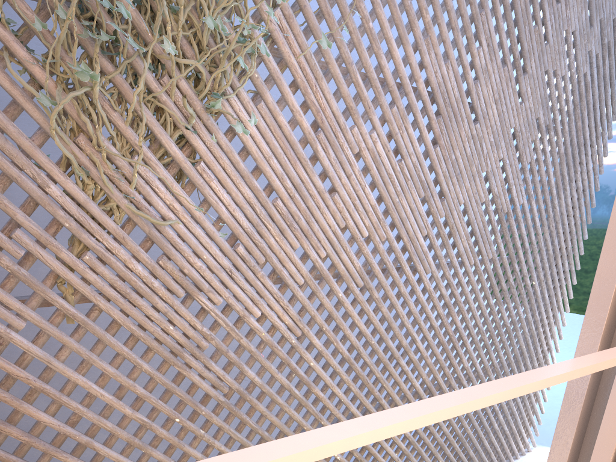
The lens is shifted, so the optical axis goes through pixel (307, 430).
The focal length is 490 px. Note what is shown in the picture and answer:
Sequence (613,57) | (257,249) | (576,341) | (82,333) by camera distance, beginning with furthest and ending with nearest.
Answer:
(576,341) > (613,57) > (257,249) > (82,333)

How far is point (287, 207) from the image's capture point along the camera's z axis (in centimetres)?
190

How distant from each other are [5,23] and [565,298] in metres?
3.89

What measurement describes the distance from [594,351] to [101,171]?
4.68 feet

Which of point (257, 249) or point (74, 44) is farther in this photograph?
point (257, 249)

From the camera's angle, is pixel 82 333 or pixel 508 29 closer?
pixel 82 333

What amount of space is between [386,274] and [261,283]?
82cm

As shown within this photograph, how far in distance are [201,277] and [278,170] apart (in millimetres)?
493

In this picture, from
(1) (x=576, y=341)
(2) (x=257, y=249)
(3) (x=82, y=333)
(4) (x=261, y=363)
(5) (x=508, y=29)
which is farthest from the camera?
(1) (x=576, y=341)

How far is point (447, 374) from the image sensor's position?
3.09 m

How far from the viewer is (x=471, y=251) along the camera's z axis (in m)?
2.82

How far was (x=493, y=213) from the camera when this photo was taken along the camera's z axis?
283cm

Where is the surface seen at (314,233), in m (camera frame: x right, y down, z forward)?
(0.03, -0.80, 2.03)

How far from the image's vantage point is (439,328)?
285cm

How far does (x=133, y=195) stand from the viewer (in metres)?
1.50

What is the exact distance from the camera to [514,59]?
254 centimetres

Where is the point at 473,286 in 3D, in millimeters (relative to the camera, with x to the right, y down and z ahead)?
(989, -859, 2965)

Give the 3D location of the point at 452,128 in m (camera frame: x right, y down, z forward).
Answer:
(0.69, -1.45, 2.38)

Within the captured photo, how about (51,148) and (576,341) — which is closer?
(51,148)

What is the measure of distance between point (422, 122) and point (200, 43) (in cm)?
112

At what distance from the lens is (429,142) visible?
2.29m

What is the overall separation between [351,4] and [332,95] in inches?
13.9

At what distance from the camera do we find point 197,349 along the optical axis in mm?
1824
